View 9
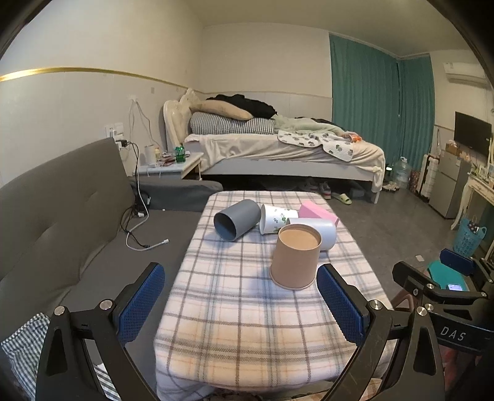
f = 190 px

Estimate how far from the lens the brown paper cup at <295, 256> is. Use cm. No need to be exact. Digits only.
27
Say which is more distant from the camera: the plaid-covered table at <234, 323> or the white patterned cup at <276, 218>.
white patterned cup
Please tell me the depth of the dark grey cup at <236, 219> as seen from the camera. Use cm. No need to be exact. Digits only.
40
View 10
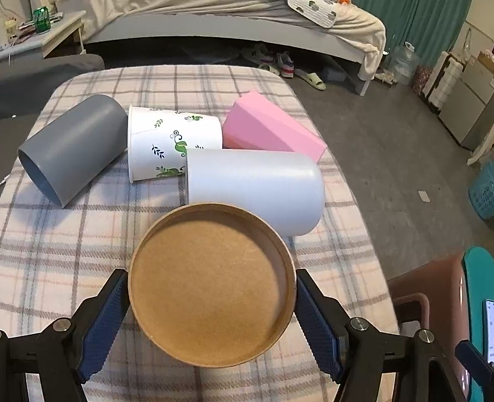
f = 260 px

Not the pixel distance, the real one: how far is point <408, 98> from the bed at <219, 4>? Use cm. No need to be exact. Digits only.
198
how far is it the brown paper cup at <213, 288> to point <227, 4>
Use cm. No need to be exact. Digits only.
140
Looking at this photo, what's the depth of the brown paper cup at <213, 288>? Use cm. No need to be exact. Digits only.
11
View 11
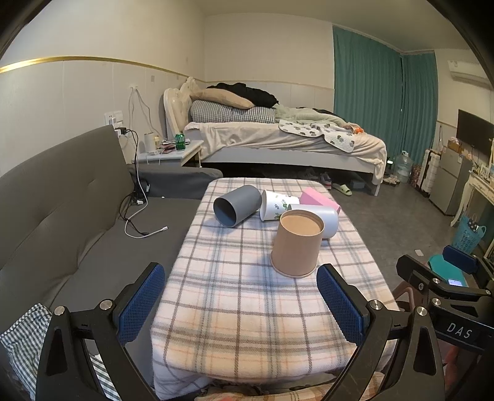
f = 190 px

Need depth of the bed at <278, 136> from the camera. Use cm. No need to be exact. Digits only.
150
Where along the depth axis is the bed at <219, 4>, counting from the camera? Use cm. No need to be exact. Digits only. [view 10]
103
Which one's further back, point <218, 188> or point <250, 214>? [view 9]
point <218, 188>
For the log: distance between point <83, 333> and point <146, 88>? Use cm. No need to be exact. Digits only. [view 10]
36
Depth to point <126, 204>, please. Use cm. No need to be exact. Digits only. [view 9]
88
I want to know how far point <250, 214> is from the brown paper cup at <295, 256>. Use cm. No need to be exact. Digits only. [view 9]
19
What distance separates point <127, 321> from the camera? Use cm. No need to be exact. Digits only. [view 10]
16
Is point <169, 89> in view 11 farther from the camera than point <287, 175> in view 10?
Yep.
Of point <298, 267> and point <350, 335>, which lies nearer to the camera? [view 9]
point <350, 335>
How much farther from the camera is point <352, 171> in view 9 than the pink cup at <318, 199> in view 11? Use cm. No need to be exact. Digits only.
110
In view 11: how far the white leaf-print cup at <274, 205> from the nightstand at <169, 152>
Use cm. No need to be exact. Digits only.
100
